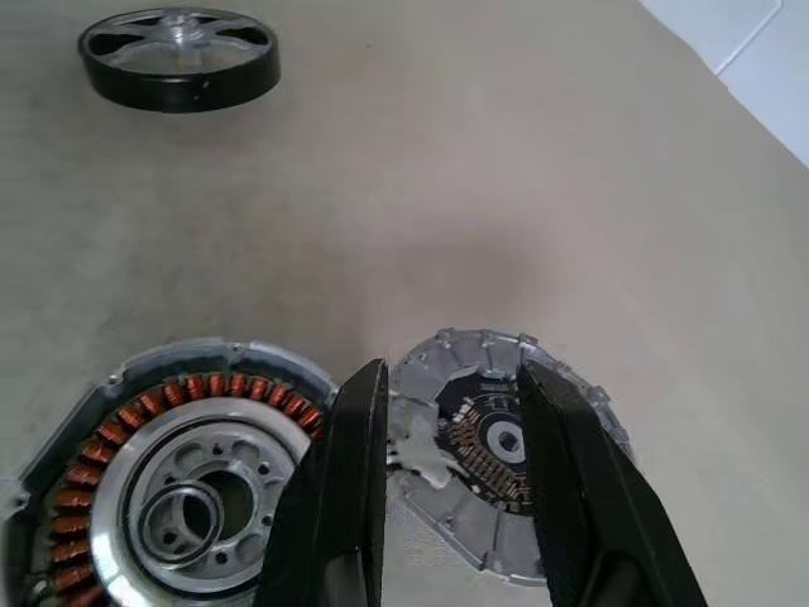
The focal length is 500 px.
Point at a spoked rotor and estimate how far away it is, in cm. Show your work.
Position in the image: (177, 58)
Edge pixels: (85, 65), (278, 54)
Apparent size = √((278 − 85)² + (65 − 54)²) = 193 px
Real size ≈ 8.0 cm
Depth = focal length × real size ÷ apparent size = 500 × 8.0 ÷ 193 = 20.7 cm
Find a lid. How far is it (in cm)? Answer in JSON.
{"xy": [507, 481], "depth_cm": 14.7}
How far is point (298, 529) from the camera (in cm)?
6.1
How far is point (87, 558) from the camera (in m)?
0.113
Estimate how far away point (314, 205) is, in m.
0.226
